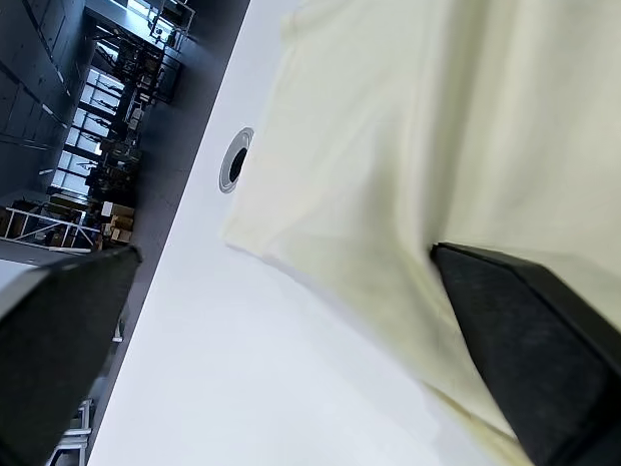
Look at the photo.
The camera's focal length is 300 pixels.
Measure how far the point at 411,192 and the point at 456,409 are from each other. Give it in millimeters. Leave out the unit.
66
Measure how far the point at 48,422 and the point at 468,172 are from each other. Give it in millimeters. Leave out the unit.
120
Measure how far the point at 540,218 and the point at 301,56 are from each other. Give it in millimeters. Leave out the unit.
222
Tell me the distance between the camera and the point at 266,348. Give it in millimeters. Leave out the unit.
153
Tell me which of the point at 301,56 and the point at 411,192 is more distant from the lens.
point at 301,56
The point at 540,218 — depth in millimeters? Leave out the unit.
75
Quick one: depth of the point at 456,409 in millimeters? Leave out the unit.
75
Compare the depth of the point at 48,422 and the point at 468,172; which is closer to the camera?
point at 48,422
